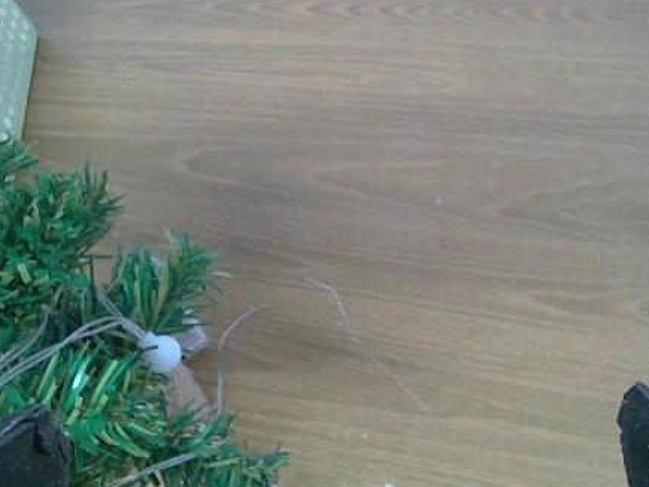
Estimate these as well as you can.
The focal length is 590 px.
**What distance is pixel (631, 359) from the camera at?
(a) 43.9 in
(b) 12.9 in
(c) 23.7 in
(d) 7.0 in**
b

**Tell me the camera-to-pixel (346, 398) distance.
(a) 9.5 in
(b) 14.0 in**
b

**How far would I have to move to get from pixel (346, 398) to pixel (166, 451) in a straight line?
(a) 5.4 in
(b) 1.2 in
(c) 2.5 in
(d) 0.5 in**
a

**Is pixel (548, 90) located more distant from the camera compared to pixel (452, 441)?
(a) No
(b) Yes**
b

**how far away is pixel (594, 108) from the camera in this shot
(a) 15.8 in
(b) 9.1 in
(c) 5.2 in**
a

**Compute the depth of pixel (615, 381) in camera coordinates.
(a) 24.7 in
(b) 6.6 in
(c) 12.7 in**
c

